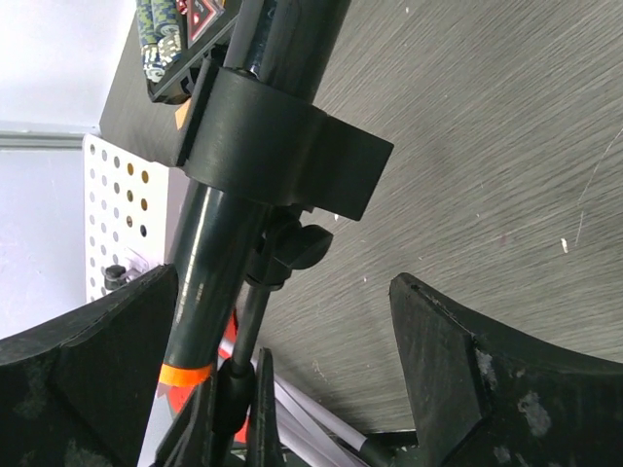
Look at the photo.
How far into the scene is the surface at (199, 206), counting from the camera?
(A) 5.1 centimeters
(B) 30.0 centimeters
(C) 16.6 centimeters
(D) 9.2 centimeters
=> C
Depth ordering question: the surface at (574, 164) in front of the surface at (338, 134) relative to the camera?
(A) No
(B) Yes
=> A
Please verify whether the lens is less than 40 centimeters from the surface at (217, 398).
(A) Yes
(B) No
=> A
What is the depth value of the surface at (494, 48)?
(A) 96.0 centimeters
(B) 26.4 centimeters
(C) 13.9 centimeters
(D) 50.4 centimeters
=> B
Is the surface at (113, 208) farther from the camera than the surface at (380, 165), or is it the other way around?
(A) the surface at (380, 165)
(B) the surface at (113, 208)
=> B
